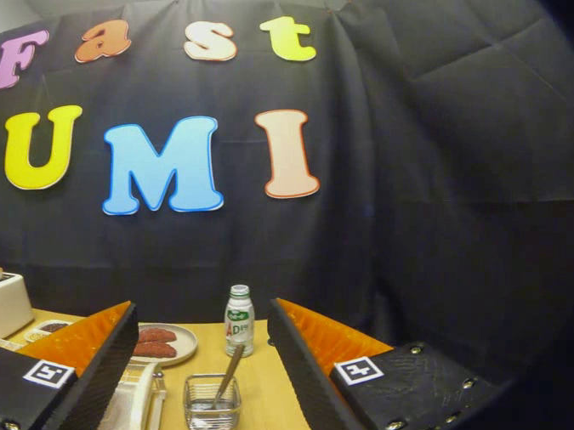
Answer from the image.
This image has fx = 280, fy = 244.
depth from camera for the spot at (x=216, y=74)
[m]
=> 0.759m
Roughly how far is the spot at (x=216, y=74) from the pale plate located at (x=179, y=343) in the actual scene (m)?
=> 0.890m
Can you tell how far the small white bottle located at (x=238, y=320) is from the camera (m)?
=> 0.515m
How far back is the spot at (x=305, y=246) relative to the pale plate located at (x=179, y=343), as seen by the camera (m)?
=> 0.284m
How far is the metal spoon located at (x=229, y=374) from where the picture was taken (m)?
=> 0.323m
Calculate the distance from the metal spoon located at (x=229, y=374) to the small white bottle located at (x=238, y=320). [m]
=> 0.194m
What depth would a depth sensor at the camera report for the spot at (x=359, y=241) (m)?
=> 0.889m
